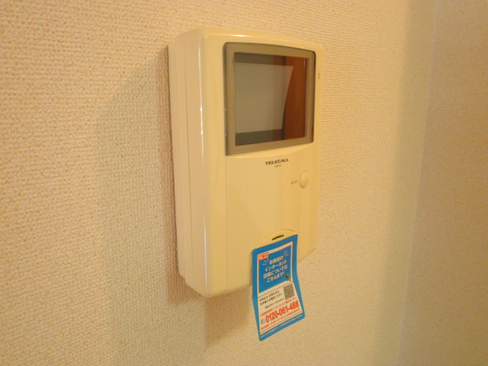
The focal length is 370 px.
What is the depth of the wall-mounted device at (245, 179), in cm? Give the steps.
Edges: (240, 33), (240, 289)
Real span ≈ 24.0 cm
Span in pixels = 289 - 33 = 256 px
Distance = focal length × real span / span in pixels = 370 × 24.0 / 256 = 34.7 cm
